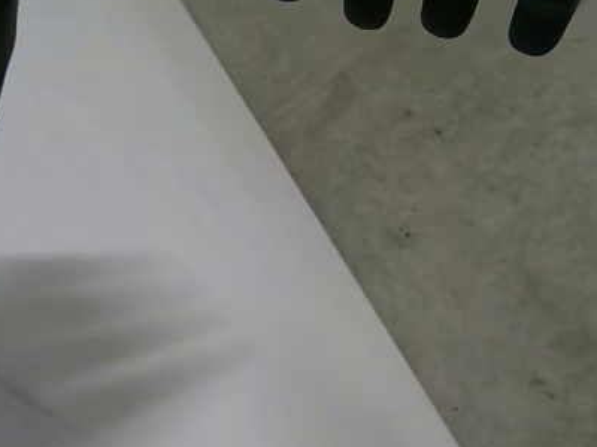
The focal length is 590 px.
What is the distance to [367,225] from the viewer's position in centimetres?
68.3

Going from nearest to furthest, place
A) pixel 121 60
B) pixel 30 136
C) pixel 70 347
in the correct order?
pixel 70 347 < pixel 30 136 < pixel 121 60

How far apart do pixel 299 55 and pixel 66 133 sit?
17.01 inches

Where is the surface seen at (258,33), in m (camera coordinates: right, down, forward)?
(-0.050, -0.237, 0.736)

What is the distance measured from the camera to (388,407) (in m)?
0.52

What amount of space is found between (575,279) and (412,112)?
0.798 ft

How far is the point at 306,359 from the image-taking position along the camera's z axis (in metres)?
0.43

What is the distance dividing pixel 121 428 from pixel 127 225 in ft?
0.42

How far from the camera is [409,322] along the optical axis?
0.66 meters

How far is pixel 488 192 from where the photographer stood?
0.64 m

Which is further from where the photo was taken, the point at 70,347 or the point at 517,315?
the point at 517,315

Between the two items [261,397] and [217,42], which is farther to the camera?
[217,42]

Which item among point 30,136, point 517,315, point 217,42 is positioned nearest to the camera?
point 30,136

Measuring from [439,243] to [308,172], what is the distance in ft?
0.57

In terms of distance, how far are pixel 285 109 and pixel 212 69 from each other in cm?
10.0

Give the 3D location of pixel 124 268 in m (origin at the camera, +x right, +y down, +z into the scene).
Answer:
(-0.092, 0.024, 0.305)

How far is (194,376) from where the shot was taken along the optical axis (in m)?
0.30

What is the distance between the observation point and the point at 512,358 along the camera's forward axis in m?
0.62

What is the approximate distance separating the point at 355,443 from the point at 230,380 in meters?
0.14

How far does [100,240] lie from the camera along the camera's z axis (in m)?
0.30

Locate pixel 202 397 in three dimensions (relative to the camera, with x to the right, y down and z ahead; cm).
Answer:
(-4.9, 8.9, 29.6)

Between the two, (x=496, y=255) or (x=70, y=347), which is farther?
(x=496, y=255)

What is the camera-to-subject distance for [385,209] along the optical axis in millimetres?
676
